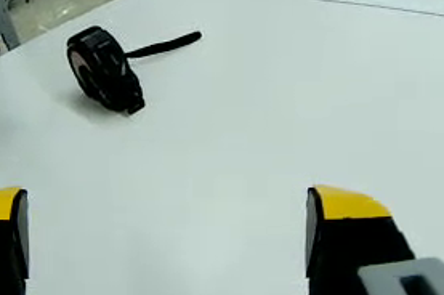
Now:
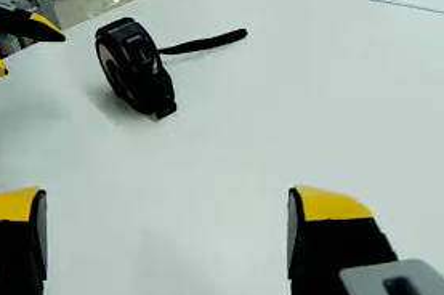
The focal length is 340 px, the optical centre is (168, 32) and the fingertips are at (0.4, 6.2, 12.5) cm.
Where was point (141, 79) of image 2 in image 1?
[113, 80]
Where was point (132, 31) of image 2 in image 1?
[101, 38]
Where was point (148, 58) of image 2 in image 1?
[117, 61]
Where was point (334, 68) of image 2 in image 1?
[285, 62]
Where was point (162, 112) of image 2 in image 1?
[133, 109]
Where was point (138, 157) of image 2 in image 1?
[113, 156]
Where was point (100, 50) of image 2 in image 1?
[72, 57]
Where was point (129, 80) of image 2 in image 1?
[101, 82]
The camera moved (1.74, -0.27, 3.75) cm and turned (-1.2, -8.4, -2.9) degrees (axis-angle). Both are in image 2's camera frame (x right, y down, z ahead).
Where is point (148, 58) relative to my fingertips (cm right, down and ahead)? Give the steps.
In image 1: (117, 61)
Lens distortion: small
Corrected for the turn = (117, 61) rotated by (1.2, 8.4, 2.9) degrees = (166, 52)
Shift in x = 166 - 148 = 18 px
Pixels from centre = 166 - 168 = -2 px
Depth = (focal length * move right - pixels from centre * move ahead) / shift = (340 * 1.74 - (-2) * 3.75) / 18 = (591.6 - (-7.5)) / 18 = 599.1 / 18 = 33.3 cm
Right of the camera = (x - centre x) * depth / focal length = (148 - 168) * 33.3 / 340 = -2.0 cm
Down from the camera = (y - centre y) * depth / focal length = (58 - 32) * 33.3 / 340 = 2.5 cm
From the fingertips = (right, down, depth) - fingertips = (-2.0, 2.5, 33.3) - (0.4, 6.2, 12.5) = (-2.4, -3.7, 20.8) cm
Would the fingertips close on that exact spot? no
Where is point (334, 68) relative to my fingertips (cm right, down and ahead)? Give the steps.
In image 1: (285, 62)
Lens distortion: too large to triangulate
Depth: about 33.0 cm
Right of the camera: about 17.7 cm
Down from the camera: about 3.7 cm
From the fingertips = (right, down, depth) - fingertips = (17.7, 3.7, 33.0) - (0.4, 6.2, 12.5) = (17.3, -2.5, 20.5) cm
Would the fingertips close on that exact spot? no
